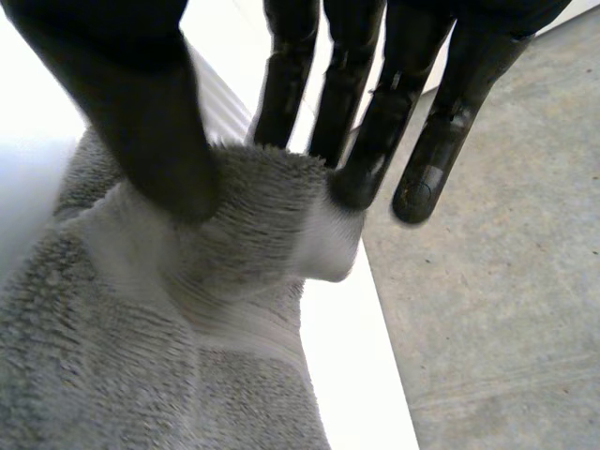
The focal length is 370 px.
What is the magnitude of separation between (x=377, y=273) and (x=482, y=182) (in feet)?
0.800

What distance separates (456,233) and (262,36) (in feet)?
1.590

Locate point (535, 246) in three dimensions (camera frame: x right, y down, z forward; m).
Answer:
(0.364, 0.037, 0.557)

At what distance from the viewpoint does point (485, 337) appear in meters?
0.538

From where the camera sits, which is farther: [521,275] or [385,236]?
[385,236]

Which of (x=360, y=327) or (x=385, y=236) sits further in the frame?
(x=385, y=236)

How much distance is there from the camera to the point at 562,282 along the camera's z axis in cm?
51.8

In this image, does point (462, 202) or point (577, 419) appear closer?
point (577, 419)

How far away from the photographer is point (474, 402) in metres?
0.509

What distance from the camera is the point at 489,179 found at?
64.1cm

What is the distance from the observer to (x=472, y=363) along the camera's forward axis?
531 millimetres

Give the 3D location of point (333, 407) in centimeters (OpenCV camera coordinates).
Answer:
(3.4, 17.3, 34.4)

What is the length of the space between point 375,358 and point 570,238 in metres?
0.338

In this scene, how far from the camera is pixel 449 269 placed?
0.607m

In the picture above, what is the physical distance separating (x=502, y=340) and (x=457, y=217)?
212 mm

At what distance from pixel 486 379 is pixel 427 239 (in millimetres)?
236

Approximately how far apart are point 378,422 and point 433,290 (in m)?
0.253

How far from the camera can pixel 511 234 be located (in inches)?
22.94

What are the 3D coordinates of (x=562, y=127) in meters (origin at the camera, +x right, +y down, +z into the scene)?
(0.449, -0.160, 0.616)

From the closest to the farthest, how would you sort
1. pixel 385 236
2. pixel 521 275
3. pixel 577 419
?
pixel 577 419, pixel 521 275, pixel 385 236

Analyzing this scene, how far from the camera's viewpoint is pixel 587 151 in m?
0.580

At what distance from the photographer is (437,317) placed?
0.583 meters

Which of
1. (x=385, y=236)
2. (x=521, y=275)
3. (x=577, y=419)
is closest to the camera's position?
(x=577, y=419)
